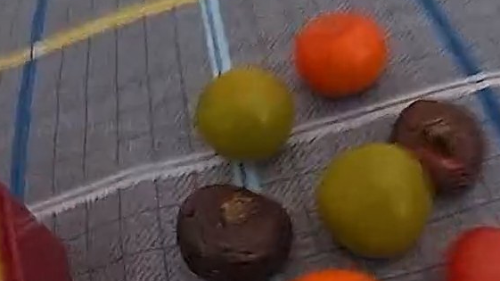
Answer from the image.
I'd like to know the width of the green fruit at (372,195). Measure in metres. Around 0.036m, I'd say.
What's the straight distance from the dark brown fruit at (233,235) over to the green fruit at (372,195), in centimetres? Close to 4.5cm.
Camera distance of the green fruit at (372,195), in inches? The depth is 6.5in.
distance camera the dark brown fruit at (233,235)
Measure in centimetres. I'd estimate 17.3cm.
